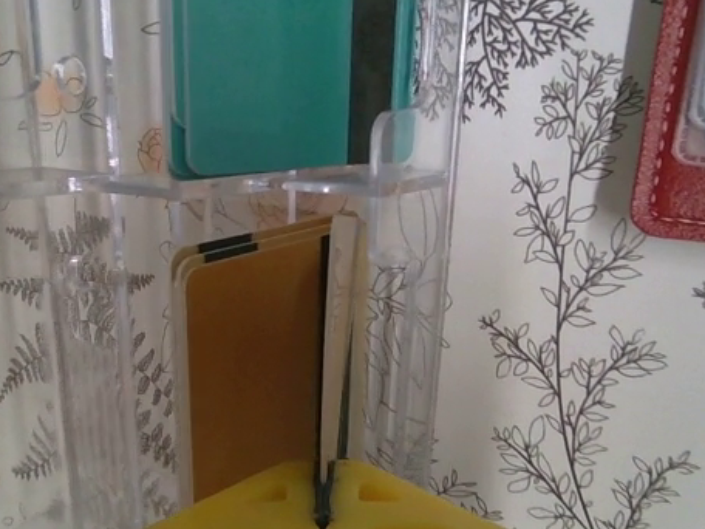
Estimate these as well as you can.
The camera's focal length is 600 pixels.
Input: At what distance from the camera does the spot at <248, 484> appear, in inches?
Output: About 3.2 in.
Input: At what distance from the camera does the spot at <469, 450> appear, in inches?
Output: About 5.5 in.
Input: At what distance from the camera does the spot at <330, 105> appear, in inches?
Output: About 4.1 in.
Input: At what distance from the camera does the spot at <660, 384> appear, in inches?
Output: About 4.8 in.
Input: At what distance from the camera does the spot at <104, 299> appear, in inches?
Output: About 7.0 in.
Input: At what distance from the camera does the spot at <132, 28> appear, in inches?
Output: About 6.0 in.
